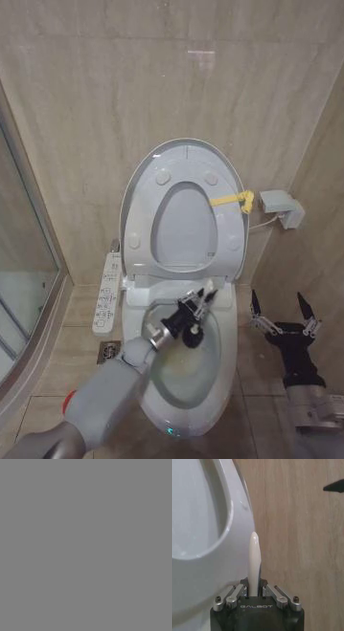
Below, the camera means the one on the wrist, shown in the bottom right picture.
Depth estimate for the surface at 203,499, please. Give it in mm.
288 millimeters.
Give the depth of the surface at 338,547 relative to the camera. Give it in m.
0.469 meters.
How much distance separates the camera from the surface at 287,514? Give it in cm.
60.2 centimeters.
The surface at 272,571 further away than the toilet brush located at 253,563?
Yes.
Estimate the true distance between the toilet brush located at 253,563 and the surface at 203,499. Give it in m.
0.205 meters.
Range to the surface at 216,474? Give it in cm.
30.2 centimeters.
